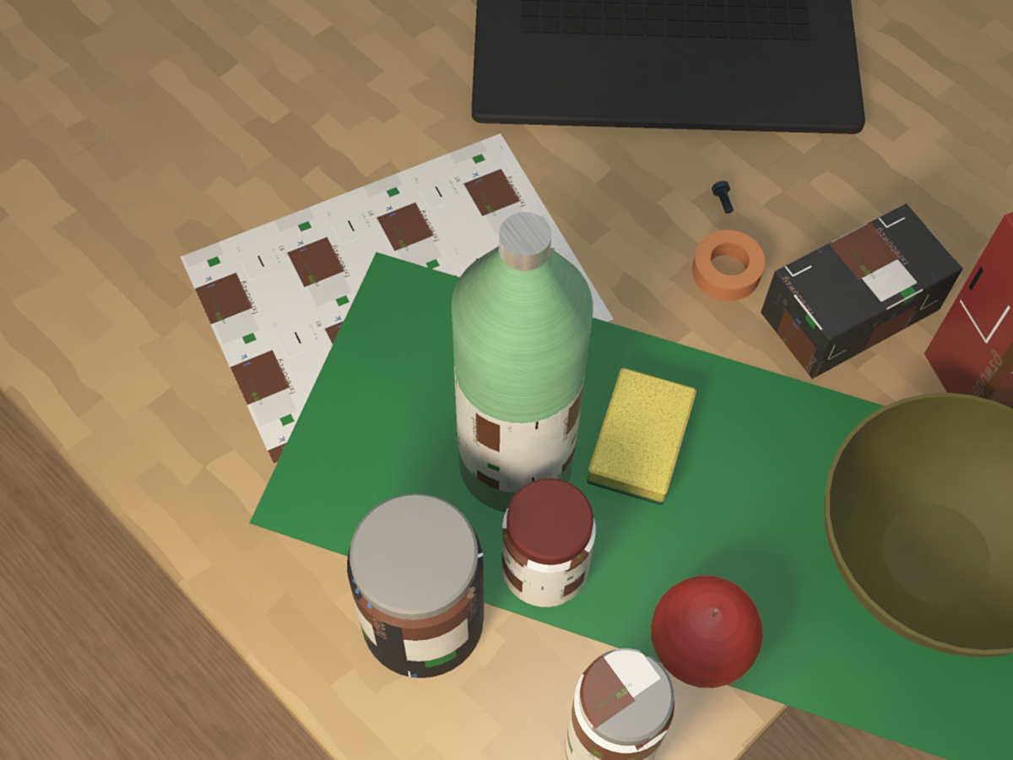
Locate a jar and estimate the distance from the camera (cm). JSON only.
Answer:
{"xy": [547, 542], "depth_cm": 91.6}

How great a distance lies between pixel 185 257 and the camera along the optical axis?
3.730 feet

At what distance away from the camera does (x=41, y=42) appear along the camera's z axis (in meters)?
1.244

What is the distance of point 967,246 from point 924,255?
0.103 metres

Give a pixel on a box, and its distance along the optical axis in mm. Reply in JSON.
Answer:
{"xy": [859, 290], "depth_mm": 1054}

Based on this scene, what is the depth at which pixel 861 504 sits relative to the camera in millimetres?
1022

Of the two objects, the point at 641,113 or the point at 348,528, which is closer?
the point at 348,528

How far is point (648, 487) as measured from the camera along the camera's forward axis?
1.018m

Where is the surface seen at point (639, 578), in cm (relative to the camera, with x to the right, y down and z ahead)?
(9.8, 14.6, 101.0)

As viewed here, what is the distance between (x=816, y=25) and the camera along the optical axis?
1248 mm

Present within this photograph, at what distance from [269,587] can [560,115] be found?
1.586ft

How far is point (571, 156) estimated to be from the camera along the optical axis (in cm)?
119.1

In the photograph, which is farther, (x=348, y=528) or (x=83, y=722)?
(x=83, y=722)

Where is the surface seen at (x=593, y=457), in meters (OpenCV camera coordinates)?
(0.066, 0.058, 1.029)

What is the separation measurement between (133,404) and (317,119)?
1.018 feet

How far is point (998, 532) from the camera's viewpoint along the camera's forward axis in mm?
1022

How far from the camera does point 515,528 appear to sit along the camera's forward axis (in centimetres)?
92.1

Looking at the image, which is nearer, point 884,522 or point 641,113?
point 884,522

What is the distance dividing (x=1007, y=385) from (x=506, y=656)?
42.2cm
